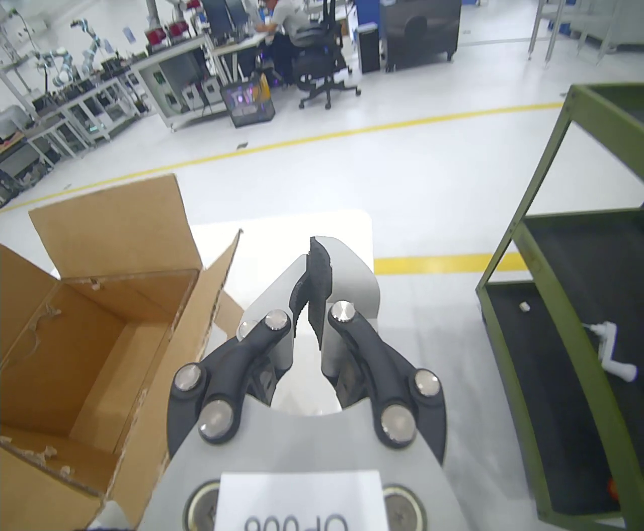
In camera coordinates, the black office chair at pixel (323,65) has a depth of 229 centimetres.
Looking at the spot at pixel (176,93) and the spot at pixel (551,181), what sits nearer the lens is the spot at pixel (551,181).
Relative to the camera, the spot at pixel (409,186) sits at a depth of 147 centimetres.
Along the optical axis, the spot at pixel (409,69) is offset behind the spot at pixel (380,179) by 110 centimetres.
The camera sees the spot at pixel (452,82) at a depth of 225 centimetres.
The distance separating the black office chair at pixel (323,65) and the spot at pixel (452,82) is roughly 128 centimetres.
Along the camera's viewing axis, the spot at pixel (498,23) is 323 centimetres out.
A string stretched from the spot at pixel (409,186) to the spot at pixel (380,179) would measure 20 centimetres.
